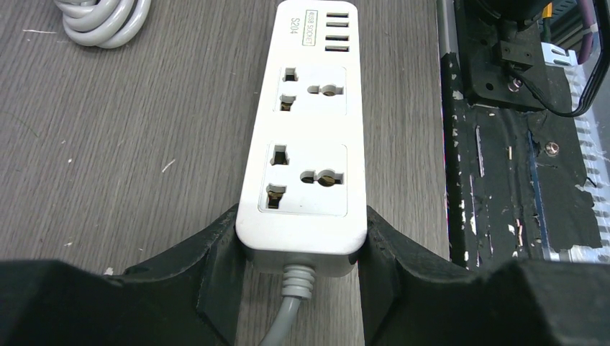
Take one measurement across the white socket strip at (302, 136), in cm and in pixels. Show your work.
Actual span ≈ 4.7 cm
Edges: (253, 133), (363, 140)
Apparent span = √((363 − 253)² + (140 − 133)²) = 110 px
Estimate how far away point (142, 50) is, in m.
0.193
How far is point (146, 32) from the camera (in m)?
0.197
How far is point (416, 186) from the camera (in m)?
0.202
